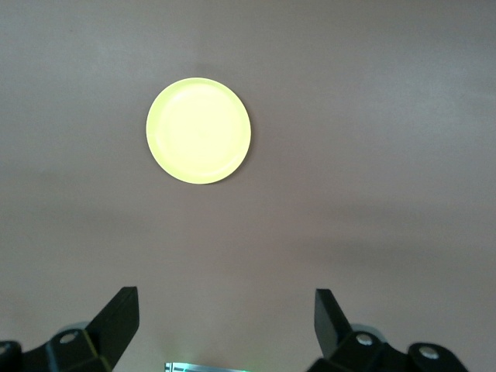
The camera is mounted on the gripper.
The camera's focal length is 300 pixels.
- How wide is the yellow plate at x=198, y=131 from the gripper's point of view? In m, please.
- roughly 0.184m
